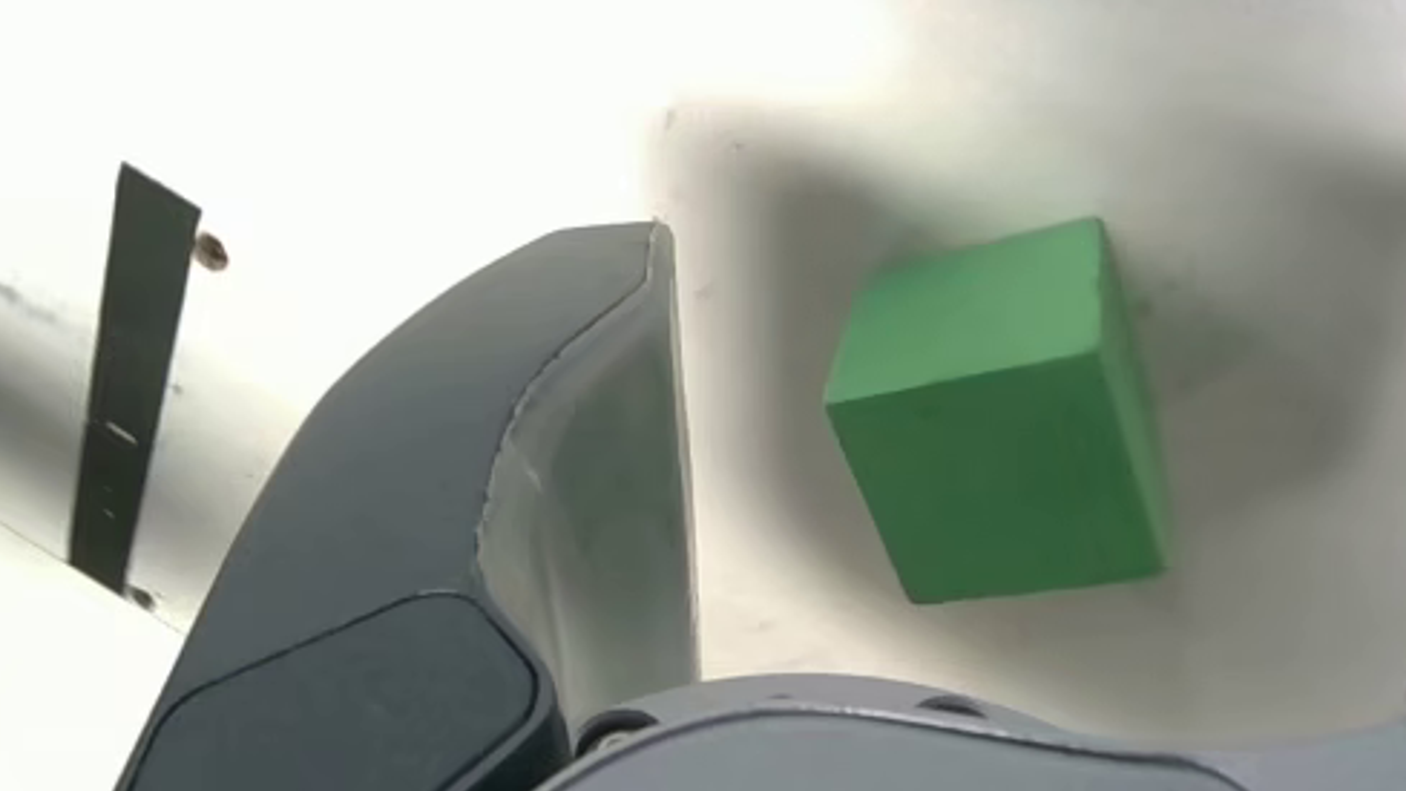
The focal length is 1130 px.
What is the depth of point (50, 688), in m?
0.370
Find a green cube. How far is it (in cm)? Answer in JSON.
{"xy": [1004, 409], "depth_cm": 15.4}
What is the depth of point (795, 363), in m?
0.209
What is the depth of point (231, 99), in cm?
21.7
